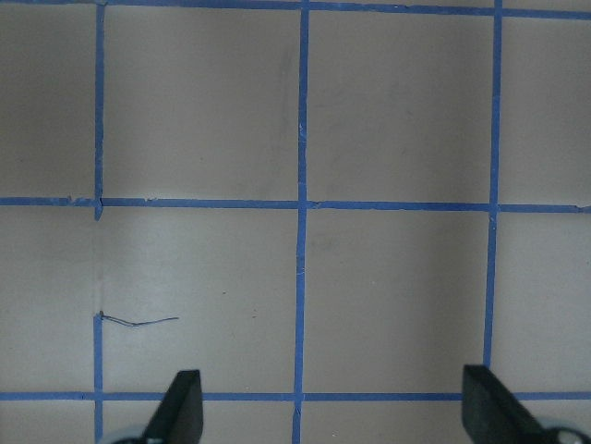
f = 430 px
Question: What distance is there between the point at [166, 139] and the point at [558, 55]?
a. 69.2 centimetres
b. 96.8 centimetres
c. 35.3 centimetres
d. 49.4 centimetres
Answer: d. 49.4 centimetres

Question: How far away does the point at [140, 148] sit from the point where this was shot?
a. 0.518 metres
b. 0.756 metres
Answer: a. 0.518 metres

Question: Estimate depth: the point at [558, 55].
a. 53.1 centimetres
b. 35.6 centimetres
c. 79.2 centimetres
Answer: a. 53.1 centimetres

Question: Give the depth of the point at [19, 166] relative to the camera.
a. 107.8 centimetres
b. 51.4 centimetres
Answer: b. 51.4 centimetres

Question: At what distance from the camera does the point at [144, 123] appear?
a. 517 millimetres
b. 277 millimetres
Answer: a. 517 millimetres

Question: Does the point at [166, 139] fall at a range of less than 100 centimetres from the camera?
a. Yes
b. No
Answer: a. Yes

